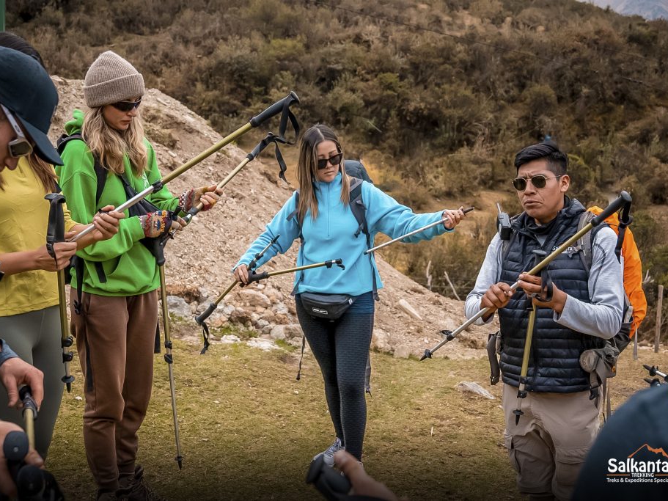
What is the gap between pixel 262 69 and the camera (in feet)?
69.6

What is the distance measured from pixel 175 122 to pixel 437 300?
4943mm

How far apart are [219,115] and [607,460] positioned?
19.1m

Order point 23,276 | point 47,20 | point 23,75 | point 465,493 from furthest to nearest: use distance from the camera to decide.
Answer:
1. point 47,20
2. point 465,493
3. point 23,276
4. point 23,75

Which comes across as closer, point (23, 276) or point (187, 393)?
point (23, 276)

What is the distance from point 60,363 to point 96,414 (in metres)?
0.30

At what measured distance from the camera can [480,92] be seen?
919 inches

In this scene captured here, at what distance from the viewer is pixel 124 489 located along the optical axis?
3.73 metres

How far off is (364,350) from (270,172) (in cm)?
803

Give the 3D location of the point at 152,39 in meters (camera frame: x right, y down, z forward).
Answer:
(-5.75, -6.68, 23.14)

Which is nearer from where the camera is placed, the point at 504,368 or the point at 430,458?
the point at 504,368

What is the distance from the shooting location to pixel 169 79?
20676 millimetres

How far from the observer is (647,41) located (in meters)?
26.0

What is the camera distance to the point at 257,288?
327 inches

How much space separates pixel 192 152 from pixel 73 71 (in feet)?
33.8

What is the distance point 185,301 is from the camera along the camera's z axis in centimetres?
760

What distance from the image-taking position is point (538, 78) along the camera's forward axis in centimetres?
2371

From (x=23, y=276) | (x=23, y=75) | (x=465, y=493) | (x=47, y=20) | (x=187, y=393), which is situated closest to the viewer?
(x=23, y=75)

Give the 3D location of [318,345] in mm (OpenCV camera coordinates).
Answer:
(-89, 549, 4245)

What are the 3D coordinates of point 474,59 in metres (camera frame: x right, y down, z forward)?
(4.66, -6.34, 24.31)

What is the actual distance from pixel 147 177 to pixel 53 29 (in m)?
20.6

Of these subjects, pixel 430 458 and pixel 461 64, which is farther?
pixel 461 64

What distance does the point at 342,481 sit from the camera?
1525 mm
